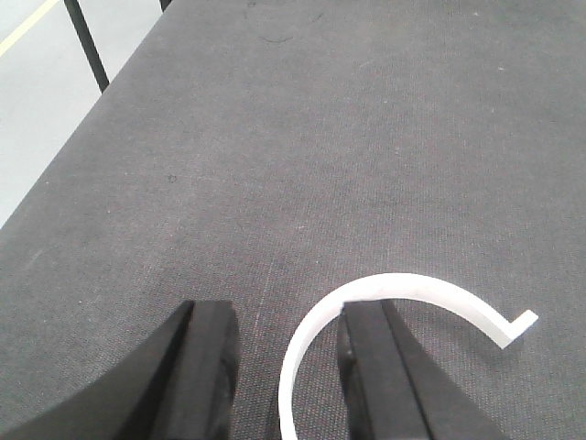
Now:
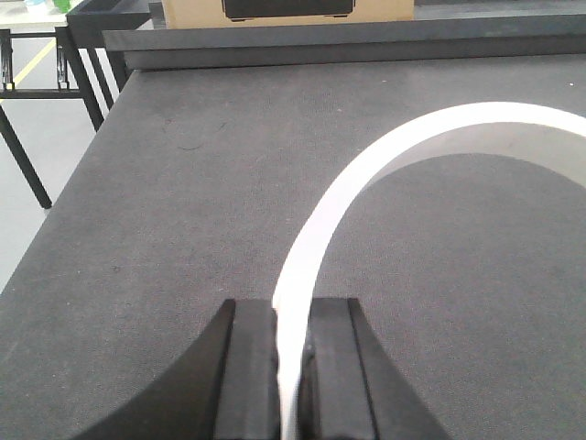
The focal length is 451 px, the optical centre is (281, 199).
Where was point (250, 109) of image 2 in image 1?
[356, 0]
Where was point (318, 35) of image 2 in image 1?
out of view
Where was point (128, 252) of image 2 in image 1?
[188, 159]
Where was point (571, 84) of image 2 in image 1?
out of view
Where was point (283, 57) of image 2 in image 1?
out of view
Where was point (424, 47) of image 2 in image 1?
out of view
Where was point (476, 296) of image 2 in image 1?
out of view
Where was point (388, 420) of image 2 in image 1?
on the gripper
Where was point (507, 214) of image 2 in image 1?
out of view
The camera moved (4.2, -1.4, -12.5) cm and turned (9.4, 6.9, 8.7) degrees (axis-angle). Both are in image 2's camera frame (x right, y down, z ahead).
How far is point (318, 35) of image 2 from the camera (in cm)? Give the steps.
Same point in image 1: out of view, so can't triangulate
Depth by eye ≈ 86.3 cm
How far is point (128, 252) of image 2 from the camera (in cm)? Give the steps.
Same point in image 1: (188, 159)
Lens distortion: small
Without the rotation = (188, 159) rotated by (-9.4, -6.9, -8.7) degrees = (130, 252)
Disparity in x = 130 - 128 = 2 px, too small to triangulate
Depth by eye ≈ 50.2 cm
